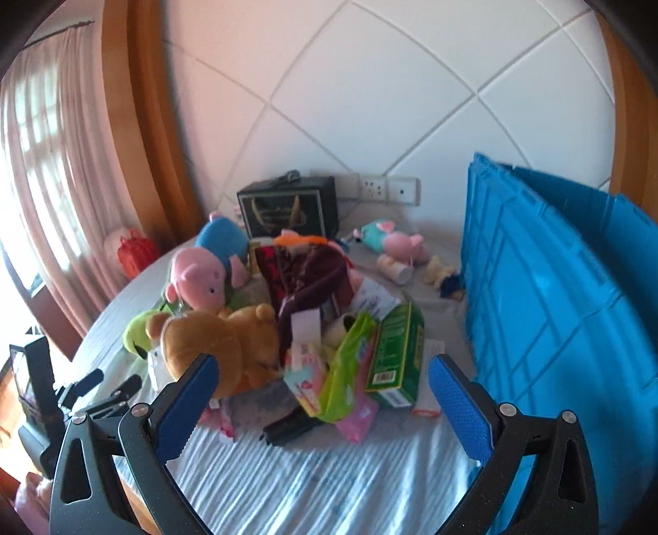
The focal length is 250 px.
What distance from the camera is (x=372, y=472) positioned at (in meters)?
0.254

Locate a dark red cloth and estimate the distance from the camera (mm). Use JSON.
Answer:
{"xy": [313, 280], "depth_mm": 343}

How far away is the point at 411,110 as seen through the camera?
19.47 inches

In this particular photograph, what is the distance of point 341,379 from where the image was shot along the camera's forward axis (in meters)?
0.281

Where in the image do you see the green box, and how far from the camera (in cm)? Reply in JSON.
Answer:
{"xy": [397, 354], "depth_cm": 30.8}

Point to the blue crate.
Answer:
(555, 308)

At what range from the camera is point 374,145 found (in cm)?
58.8

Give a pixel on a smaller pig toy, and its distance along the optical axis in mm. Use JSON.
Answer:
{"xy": [395, 241], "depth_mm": 545}

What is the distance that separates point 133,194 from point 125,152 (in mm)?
214

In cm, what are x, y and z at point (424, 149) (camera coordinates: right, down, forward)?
(25.2, -33.2, 54.5)

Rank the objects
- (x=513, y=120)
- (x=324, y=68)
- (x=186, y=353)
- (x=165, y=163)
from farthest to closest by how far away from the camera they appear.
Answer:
(x=165, y=163) → (x=324, y=68) → (x=513, y=120) → (x=186, y=353)

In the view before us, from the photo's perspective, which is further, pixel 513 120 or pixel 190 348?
pixel 513 120

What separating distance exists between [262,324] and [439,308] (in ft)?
1.100

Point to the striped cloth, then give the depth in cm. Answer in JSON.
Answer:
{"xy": [330, 473], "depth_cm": 26.2}

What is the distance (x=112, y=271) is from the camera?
3.734 feet

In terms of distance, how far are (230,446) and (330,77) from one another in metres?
0.816

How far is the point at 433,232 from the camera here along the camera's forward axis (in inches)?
26.44

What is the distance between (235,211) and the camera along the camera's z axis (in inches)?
35.45

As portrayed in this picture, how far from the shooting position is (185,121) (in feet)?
2.355

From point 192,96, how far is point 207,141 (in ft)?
0.655

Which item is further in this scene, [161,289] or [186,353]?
[161,289]

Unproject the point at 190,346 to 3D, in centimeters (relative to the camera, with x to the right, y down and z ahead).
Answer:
(-14.9, 7.2, 24.8)
